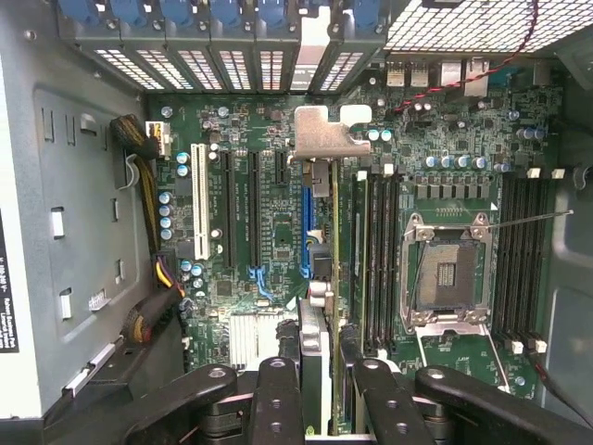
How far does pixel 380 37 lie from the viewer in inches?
6.73

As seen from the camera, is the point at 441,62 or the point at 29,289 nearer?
the point at 29,289

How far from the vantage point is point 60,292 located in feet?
0.537

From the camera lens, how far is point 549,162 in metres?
0.295

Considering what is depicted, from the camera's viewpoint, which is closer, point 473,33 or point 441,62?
point 473,33

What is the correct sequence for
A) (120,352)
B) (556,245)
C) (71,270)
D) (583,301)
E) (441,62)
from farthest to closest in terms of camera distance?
(556,245) → (583,301) → (441,62) → (120,352) → (71,270)

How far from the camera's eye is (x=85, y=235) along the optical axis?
0.616ft

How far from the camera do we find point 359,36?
16.9 cm

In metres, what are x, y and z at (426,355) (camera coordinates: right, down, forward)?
(0.112, 0.110, 0.311)

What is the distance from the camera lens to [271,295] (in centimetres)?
29.3

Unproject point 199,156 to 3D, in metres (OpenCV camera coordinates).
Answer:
(-0.069, -0.051, 0.264)

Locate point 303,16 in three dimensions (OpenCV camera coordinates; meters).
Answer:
(0.004, -0.097, 0.166)

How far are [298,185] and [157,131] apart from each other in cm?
10.9

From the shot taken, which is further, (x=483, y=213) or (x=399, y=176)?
(x=483, y=213)

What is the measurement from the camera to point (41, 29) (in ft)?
0.495

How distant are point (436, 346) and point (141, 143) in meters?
0.277

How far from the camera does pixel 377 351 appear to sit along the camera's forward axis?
0.959 feet

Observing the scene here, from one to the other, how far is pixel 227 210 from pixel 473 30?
19.7cm

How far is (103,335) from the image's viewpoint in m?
0.203

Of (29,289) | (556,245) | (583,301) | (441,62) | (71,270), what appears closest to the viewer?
(29,289)

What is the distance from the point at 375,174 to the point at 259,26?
143mm

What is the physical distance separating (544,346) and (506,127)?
0.597 ft

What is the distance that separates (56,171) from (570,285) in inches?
14.13
